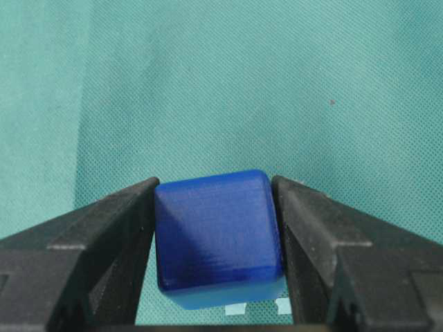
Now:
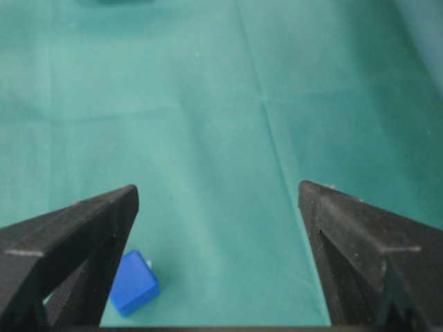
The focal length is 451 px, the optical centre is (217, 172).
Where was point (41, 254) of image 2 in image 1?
on the gripper
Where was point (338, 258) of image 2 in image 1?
on the gripper
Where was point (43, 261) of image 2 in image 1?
on the gripper
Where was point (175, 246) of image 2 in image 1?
hidden
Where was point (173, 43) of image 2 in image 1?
out of view
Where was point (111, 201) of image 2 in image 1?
on the gripper
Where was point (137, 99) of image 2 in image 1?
out of view
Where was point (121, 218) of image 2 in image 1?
on the gripper
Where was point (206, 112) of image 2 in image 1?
out of view
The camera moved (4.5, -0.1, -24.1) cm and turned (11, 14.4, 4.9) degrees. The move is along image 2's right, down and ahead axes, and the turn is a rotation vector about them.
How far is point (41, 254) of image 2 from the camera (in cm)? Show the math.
In image 1: it moves with the camera, so can't triangulate
Estimated depth ~ 8.7 cm
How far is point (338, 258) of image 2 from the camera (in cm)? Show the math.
In image 1: it moves with the camera, so can't triangulate
Estimated depth ~ 12.7 cm
